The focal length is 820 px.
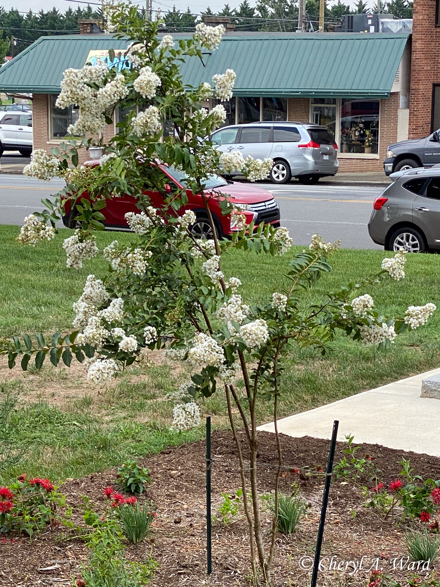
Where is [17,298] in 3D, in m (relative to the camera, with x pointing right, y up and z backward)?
(-2.35, -0.06, -9.51)

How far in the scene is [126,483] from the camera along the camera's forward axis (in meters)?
4.45

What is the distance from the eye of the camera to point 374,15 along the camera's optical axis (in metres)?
43.6

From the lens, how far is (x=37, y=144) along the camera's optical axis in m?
37.0

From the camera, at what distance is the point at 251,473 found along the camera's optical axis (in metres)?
3.62

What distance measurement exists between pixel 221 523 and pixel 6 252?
9.01 m

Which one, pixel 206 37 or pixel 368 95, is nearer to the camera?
pixel 206 37

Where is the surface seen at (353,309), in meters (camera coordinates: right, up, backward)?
(0.54, -0.06, -3.28)

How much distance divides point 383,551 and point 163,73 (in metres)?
2.42

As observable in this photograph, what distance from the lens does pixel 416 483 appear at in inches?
178

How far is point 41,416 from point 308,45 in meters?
28.1

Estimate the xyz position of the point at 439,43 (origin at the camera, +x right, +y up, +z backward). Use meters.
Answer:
(8.09, 9.22, -30.25)

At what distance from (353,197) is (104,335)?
1978cm

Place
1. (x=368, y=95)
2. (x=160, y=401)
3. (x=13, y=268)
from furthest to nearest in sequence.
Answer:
1. (x=368, y=95)
2. (x=13, y=268)
3. (x=160, y=401)

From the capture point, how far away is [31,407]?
617 cm

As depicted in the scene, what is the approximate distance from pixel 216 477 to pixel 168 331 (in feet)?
5.52

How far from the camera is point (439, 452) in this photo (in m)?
5.12

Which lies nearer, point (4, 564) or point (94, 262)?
point (4, 564)

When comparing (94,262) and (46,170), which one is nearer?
(46,170)

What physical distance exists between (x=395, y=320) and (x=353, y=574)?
121 cm

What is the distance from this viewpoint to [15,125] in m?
38.0

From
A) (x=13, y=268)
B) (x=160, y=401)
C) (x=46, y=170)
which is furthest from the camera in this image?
(x=13, y=268)

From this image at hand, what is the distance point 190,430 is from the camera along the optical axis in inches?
223
